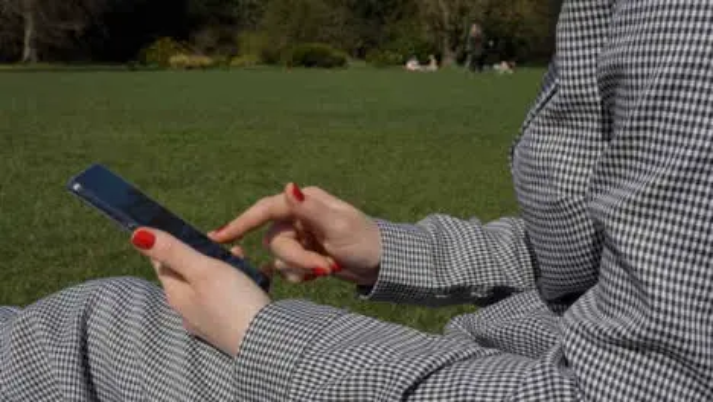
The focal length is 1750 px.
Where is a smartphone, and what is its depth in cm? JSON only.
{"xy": [148, 215], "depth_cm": 119.2}
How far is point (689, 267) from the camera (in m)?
0.983
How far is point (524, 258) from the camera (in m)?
1.363
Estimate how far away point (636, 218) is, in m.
0.997
